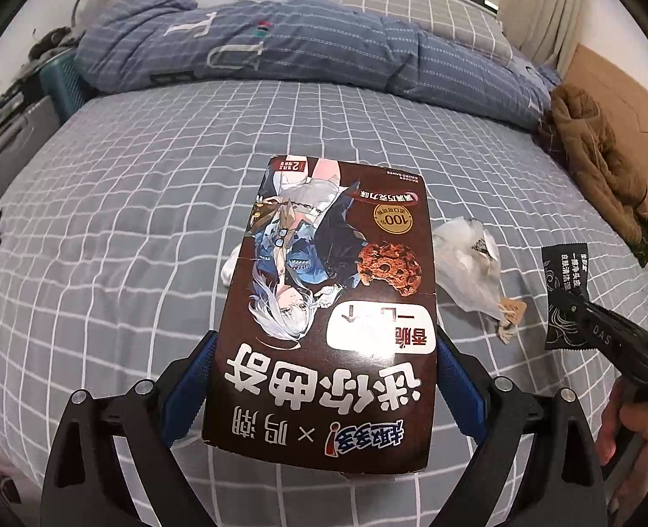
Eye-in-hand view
[request] Ranking the point at column 439, row 293 and the point at column 169, row 389 by distance from the camera, which comes out farther?
[reply] The point at column 439, row 293
[request] The point at column 105, row 301 vs the point at column 382, row 391, which is nearer the lens?
[reply] The point at column 382, row 391
[request] what's the real distance the point at column 439, row 293 to the point at column 169, row 389
Give it in cm.
[reply] 23.1 cm
[request] Compute the depth of the point at column 277, row 205 in camera coordinates. Give it in cm.
[reply] 13.0 cm
[request] Let me know the depth of the point at column 253, row 469. Give it in cm.
[reply] 13.2 cm
[request] Any idea how far the point at column 382, row 391 is from the point at column 105, row 301? Give it in cm.
[reply] 24.2 cm
[request] I'd like the distance from the camera to the point at column 262, row 475. Give it in cm.
[reply] 13.0 cm
